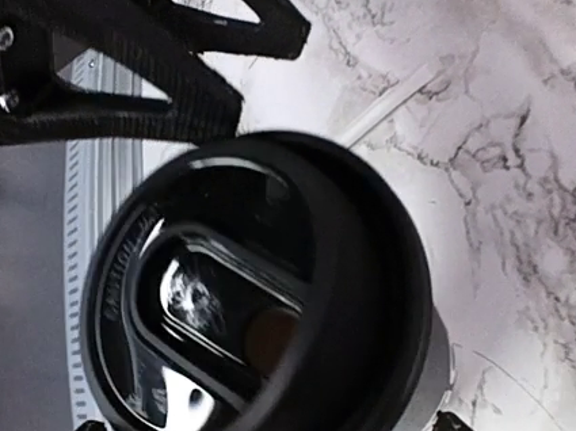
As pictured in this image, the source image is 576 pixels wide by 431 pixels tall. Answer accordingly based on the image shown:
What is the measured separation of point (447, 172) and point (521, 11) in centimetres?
8.8

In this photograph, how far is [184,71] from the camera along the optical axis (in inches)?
3.81

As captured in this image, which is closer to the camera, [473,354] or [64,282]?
[473,354]

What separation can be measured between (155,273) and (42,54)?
66mm

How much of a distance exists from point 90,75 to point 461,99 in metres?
0.372

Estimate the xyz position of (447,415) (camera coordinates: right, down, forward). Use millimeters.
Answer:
(35, 43, 91)

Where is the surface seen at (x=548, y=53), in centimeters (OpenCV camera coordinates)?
(11.7, -7.2, 17.9)

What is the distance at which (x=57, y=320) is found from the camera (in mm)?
381

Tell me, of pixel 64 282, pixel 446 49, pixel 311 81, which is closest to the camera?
pixel 446 49

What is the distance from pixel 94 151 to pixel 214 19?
288 millimetres

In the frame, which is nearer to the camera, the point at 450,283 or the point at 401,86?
the point at 450,283

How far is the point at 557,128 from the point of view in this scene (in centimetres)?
17.3

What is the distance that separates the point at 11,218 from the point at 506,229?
0.522 meters

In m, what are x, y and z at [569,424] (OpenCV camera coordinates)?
(0.111, 0.081, 0.147)

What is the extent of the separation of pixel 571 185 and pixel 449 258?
0.061 m

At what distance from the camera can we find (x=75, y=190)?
400mm

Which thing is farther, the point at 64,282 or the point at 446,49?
the point at 64,282

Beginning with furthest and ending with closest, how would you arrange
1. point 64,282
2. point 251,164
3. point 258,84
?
point 64,282, point 258,84, point 251,164

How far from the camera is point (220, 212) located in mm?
109

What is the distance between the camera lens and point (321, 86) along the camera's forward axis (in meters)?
0.251

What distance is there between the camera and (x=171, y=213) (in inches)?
4.43

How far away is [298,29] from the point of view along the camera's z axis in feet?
0.435

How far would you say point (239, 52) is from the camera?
14.6 centimetres
